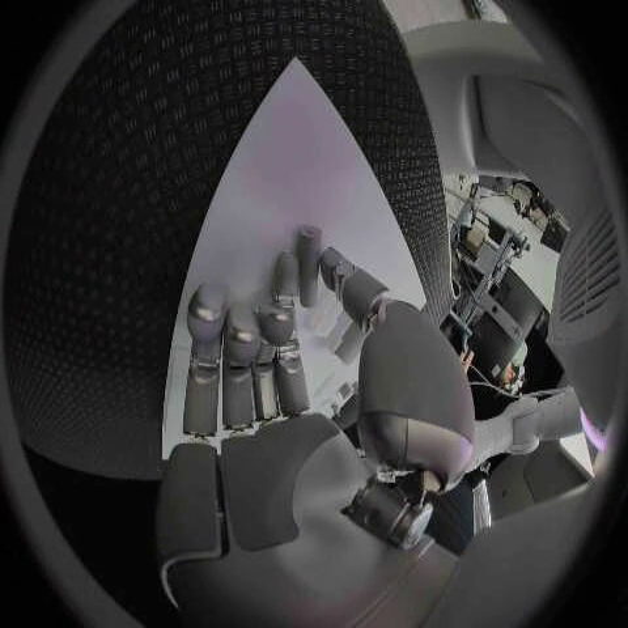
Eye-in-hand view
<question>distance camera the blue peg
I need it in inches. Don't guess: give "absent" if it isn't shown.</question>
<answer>absent</answer>
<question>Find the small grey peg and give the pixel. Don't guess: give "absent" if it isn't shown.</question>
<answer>x=308, y=268</answer>
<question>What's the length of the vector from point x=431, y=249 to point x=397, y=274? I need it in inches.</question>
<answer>Approximately 3.5 in.</answer>
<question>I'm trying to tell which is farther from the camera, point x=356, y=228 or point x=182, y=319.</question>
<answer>Probably point x=356, y=228.</answer>
